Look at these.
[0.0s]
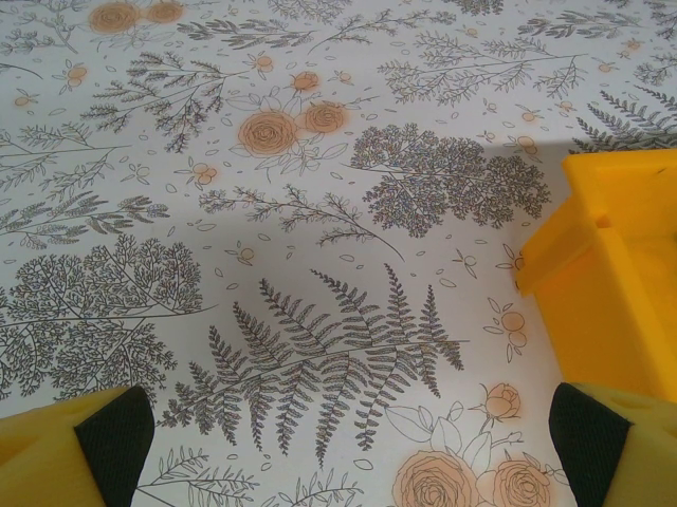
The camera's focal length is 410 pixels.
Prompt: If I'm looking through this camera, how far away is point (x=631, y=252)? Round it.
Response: ~10 inches.

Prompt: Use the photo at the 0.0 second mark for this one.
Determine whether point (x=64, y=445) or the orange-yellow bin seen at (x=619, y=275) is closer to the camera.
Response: Point (x=64, y=445).

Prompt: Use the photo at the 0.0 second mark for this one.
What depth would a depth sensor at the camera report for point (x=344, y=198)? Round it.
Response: ~10 inches.

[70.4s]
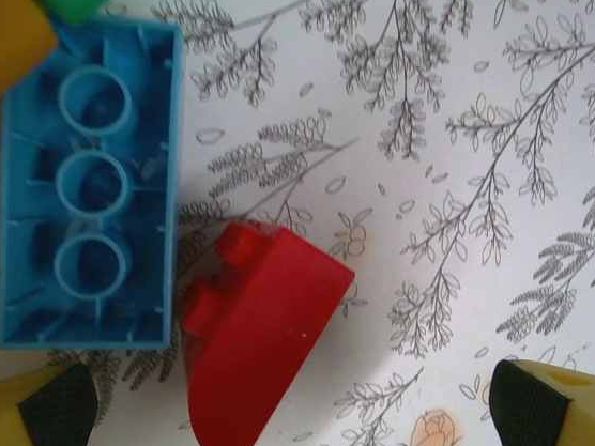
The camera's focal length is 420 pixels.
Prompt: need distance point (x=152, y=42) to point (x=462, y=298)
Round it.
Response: ~4 inches.

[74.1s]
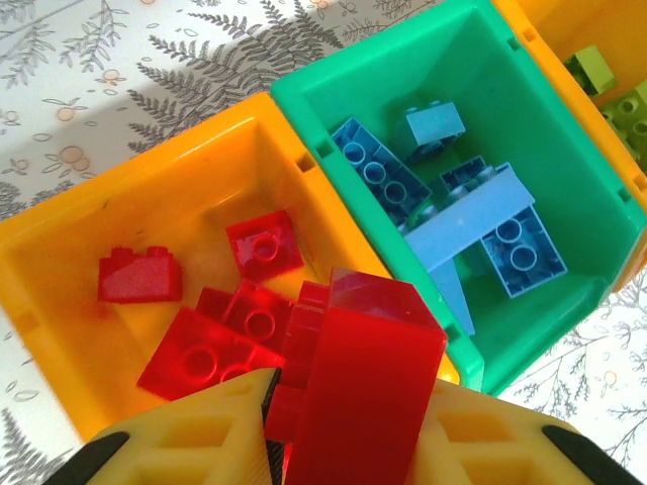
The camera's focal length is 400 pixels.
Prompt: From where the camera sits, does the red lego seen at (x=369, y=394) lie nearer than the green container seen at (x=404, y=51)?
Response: Yes.

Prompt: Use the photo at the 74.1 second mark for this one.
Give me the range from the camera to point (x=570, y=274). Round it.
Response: ~9 inches.

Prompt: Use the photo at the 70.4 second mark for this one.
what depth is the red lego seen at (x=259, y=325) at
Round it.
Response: ~3 inches.

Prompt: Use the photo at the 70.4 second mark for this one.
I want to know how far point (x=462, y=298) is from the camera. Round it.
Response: ~5 inches.

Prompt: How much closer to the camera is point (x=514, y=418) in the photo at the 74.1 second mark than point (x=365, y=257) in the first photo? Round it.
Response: 7 inches.

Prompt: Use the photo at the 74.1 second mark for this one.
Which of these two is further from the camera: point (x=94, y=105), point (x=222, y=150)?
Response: Point (x=94, y=105).

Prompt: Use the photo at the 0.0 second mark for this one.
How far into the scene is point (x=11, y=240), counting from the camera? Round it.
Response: ~10 inches.

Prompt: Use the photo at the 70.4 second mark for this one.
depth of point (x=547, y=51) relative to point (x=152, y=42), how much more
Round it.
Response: ~2 inches.

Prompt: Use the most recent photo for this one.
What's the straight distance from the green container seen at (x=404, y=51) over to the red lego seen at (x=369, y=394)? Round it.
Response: ~7 inches.

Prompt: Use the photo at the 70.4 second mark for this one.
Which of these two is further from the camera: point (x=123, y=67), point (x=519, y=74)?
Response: Point (x=519, y=74).

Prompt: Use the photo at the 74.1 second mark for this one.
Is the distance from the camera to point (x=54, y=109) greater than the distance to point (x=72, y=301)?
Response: Yes.

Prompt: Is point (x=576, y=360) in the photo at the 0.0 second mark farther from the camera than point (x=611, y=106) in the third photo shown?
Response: No.

